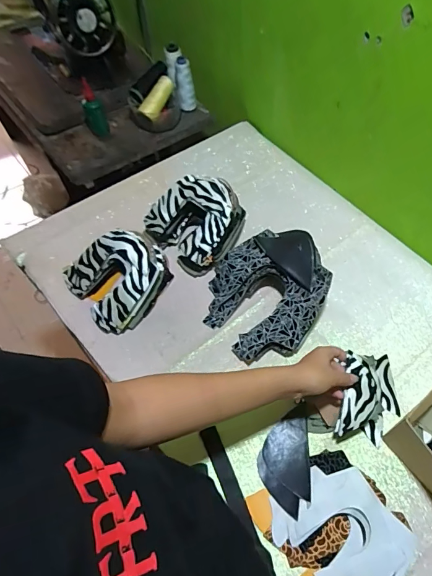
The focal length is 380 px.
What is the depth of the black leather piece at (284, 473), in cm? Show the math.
Edge pixels: (294, 415), (296, 520)
True size ≈ 15.4 cm
Apparent size = √((296 − 294)² + (520 − 415)²) = 105 px
Depth = focal length × true size / apparent size = 380 × 15.4 / 105 = 55.7 cm
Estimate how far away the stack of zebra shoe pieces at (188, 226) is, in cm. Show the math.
Edge pixels: (225, 181), (163, 249)
True size ≈ 17.8 cm
Apparent size = √((225 − 163)² + (249 − 181)²) = 92 px
Depth = focal length × true size / apparent size = 380 × 17.8 / 92 = 73.5 cm
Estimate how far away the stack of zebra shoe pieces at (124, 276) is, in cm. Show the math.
Edge pixels: (93, 320), (161, 252)
True size ≈ 17.1 cm
Apparent size = √((161 − 93)² + (320 − 252)²) = 96 px
Depth = focal length × true size / apparent size = 380 × 17.1 / 96 = 67.7 cm
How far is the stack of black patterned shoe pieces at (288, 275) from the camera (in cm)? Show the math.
Edge pixels: (261, 231), (261, 358)
True size ≈ 21.6 cm
Apparent size = 358 − 231 = 127 px
Depth = focal length × true size / apparent size = 380 × 21.6 / 127 = 64.6 cm
